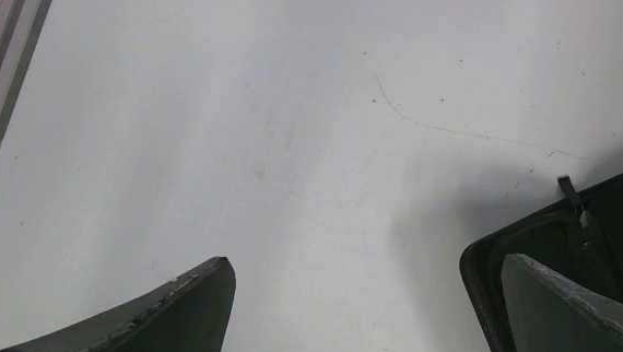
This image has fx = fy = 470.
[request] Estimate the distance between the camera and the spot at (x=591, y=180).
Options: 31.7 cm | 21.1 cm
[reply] 31.7 cm
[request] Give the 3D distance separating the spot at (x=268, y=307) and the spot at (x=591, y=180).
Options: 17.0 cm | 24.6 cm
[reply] 24.6 cm
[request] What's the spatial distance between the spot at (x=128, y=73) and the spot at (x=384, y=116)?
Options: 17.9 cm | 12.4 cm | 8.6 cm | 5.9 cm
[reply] 17.9 cm
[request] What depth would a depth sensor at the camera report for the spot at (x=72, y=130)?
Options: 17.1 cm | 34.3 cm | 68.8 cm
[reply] 34.3 cm
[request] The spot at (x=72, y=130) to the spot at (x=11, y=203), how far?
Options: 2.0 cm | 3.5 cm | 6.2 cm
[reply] 6.2 cm
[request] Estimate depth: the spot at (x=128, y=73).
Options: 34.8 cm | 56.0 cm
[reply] 34.8 cm
